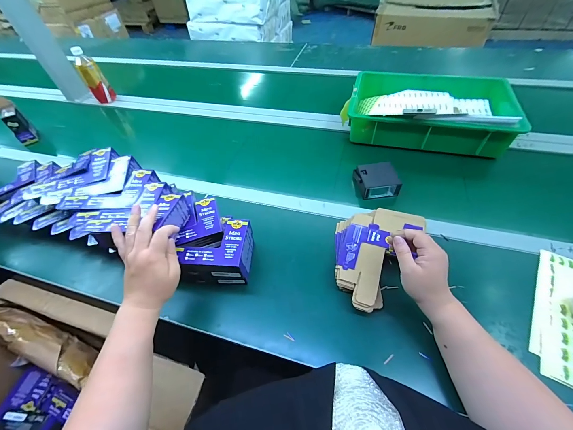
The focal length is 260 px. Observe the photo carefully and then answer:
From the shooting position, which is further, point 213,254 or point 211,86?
point 211,86

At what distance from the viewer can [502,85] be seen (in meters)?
0.71

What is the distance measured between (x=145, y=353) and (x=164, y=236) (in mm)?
166

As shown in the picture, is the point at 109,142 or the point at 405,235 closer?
the point at 405,235

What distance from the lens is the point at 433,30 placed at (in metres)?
1.34

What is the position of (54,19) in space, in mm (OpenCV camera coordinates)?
(-1393, -1175, 1543)

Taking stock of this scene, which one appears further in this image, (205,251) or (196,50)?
(196,50)

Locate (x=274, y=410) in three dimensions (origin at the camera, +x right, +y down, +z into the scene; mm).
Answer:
(-13, 211, 277)

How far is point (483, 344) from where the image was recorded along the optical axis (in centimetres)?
33.9

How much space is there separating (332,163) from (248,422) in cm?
89.3

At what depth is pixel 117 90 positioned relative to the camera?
6.952 ft

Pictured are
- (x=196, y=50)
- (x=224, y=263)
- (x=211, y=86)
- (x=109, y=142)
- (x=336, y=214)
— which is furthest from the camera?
(x=211, y=86)

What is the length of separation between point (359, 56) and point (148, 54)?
1122mm

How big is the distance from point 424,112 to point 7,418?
46.99 inches

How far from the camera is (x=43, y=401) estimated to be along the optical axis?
0.63m

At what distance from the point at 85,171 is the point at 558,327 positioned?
88.3 cm

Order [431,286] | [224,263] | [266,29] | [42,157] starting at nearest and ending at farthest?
[431,286], [224,263], [42,157], [266,29]

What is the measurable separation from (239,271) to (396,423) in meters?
0.28

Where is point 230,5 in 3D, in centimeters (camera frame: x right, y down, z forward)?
(-34.7, -129.2, 158.9)

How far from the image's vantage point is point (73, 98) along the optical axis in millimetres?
1036

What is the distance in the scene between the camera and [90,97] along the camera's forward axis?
1.07 m

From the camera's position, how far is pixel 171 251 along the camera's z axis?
405 millimetres

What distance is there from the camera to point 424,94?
2.568 feet
